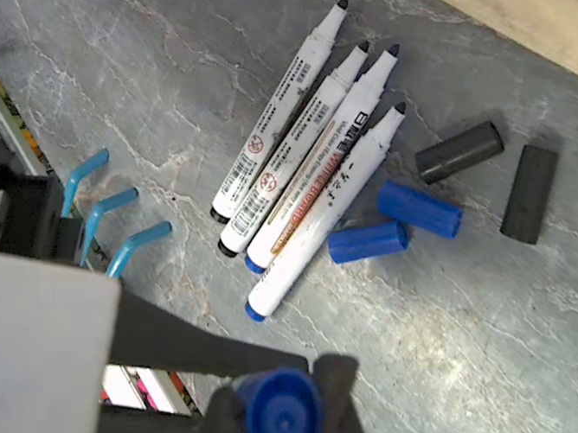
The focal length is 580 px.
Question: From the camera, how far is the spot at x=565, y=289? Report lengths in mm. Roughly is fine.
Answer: 235

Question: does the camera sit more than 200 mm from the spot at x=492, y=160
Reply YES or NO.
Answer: YES.

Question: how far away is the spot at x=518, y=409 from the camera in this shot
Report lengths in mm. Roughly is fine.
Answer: 250

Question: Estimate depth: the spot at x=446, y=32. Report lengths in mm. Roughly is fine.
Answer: 246

